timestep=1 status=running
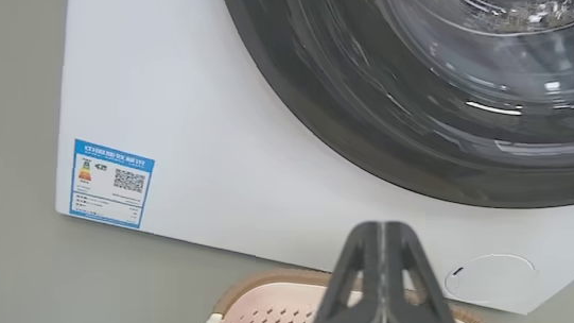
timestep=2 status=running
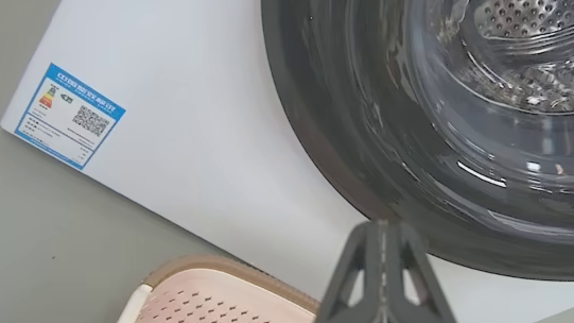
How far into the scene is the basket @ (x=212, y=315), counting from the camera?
45.2cm
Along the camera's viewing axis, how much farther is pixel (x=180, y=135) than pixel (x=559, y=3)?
11.9cm
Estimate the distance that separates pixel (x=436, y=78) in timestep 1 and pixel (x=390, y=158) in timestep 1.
7.3cm
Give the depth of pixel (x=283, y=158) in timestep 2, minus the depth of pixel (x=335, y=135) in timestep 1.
5.8cm
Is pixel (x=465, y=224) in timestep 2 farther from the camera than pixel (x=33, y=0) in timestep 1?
no
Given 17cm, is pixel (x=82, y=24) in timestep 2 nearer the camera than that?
no
